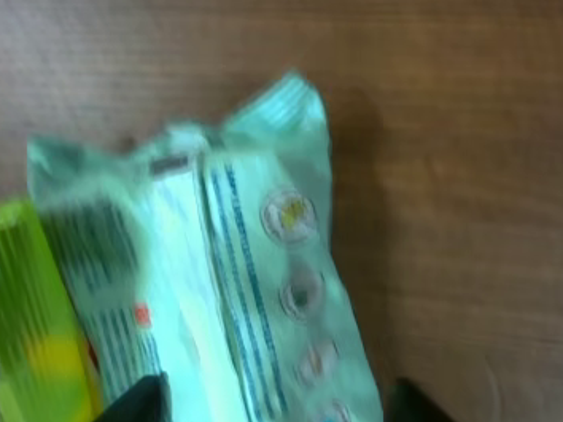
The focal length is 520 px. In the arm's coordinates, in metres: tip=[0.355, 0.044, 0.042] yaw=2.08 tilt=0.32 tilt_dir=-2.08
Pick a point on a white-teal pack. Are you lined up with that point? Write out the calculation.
White-teal pack: at (240, 306)
Spot straight below the gripper: (289, 361)
Gap right in the picture ≈ -0.010 m
Gap up in the picture ≈ 0.013 m
Picture right, in the arm's axes = (cos(yaw), sin(yaw)) = (cos(2.08), sin(2.08)) = (-0.487, 0.873)
Picture up, in the arm's axes = (-sin(yaw), cos(yaw)) = (-0.873, -0.487)
Move = gap right * picture right + gap up * picture up = -0.010 * (-0.487, 0.873) + 0.013 * (-0.873, -0.487) = (-0.006, -0.015) m
Goal = tip + move = (0.355, 0.044) + (-0.006, -0.015) = (0.349, 0.029) m
Distance to move = sqrt((-0.006)^2 + (-0.015)^2) = 0.016 m
Lined up (within 0.02 m)? 0.016 < 0.02, so yes
